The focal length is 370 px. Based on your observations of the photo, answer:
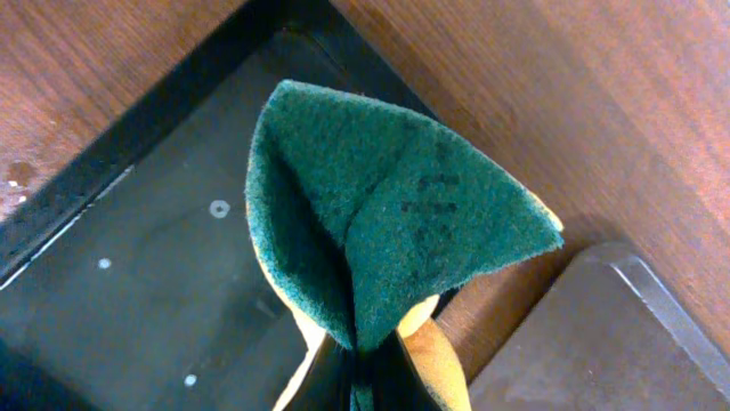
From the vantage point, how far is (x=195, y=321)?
0.217 meters

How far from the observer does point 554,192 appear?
0.275 meters

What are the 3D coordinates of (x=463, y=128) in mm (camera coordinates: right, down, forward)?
(68, -55, 258)

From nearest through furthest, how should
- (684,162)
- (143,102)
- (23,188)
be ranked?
(143,102), (23,188), (684,162)

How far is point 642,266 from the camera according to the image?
290 mm

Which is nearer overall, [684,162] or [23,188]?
[23,188]

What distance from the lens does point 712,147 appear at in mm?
310

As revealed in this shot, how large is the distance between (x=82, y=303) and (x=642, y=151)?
15.83 inches

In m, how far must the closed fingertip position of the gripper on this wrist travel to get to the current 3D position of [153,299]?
0.169

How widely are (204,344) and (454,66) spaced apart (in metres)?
0.241

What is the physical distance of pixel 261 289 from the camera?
0.225 meters

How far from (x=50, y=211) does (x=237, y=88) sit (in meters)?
0.116

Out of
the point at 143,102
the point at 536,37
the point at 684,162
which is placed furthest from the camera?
the point at 684,162

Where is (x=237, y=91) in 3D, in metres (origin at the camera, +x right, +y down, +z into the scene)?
(-0.077, -0.069, 0.222)

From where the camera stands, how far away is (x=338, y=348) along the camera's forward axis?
7.9cm

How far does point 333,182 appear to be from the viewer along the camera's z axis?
0.300ft

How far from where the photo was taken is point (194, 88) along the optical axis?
0.665ft

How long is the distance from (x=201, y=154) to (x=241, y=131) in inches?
1.05

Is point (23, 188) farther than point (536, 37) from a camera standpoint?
No

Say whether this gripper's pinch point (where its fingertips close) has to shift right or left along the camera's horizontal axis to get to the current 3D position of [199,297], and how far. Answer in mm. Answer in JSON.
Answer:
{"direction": "left", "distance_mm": 98}

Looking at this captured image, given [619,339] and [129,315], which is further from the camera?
[619,339]

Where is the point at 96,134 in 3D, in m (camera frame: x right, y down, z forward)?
(-0.152, -0.041, 0.206)

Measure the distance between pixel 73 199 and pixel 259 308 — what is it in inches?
4.50

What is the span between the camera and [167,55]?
0.214 m

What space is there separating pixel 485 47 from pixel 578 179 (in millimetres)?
122

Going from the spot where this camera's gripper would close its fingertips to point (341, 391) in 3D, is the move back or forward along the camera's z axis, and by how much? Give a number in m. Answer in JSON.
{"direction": "back", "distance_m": 0.034}

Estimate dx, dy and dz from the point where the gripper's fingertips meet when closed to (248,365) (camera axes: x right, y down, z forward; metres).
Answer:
(-0.071, 0.063, 0.128)
